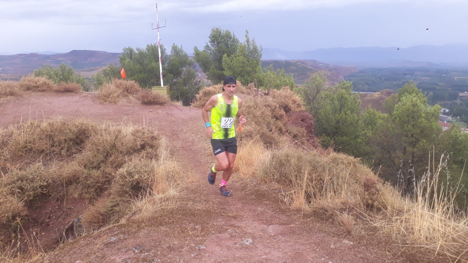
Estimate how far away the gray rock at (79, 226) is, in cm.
411.7
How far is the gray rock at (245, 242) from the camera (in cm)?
285.9
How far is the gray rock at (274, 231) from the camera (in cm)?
322.5
